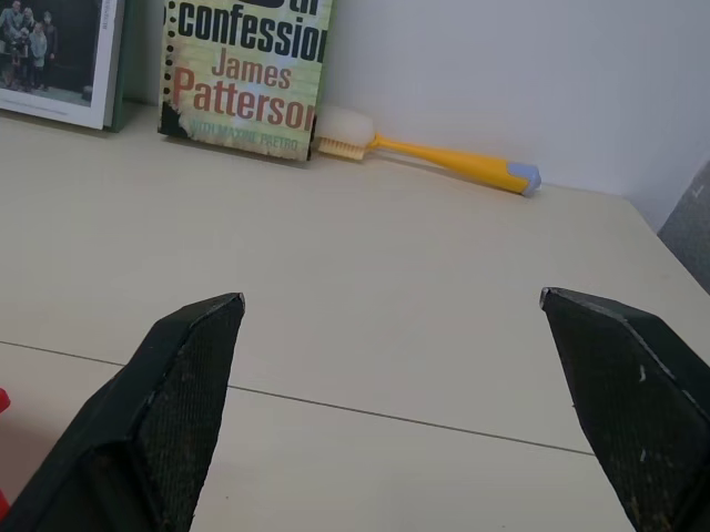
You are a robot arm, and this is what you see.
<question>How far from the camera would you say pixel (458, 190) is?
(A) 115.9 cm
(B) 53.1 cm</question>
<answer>B</answer>
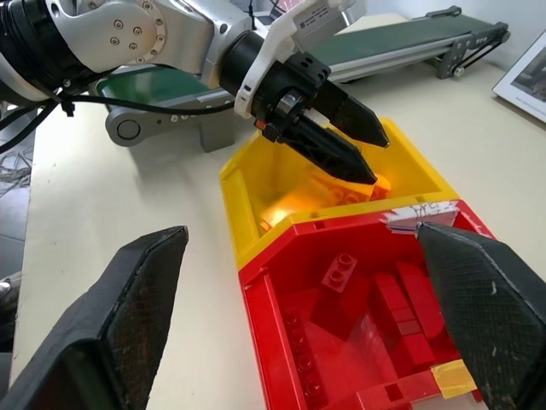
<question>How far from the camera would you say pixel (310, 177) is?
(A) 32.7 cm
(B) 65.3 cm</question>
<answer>A</answer>
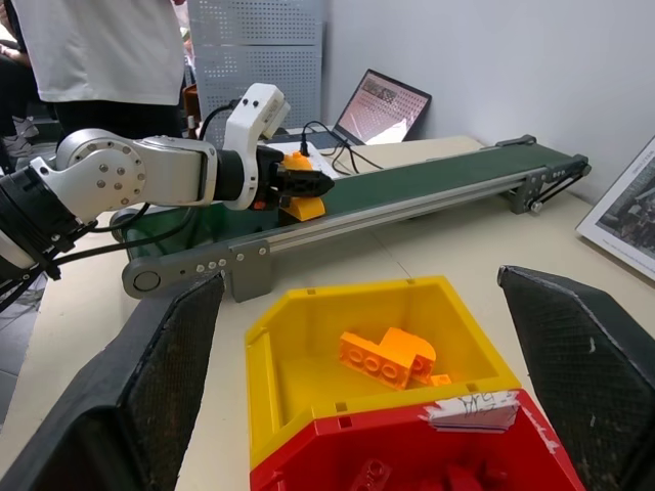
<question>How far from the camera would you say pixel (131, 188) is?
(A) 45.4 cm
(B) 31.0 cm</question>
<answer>B</answer>
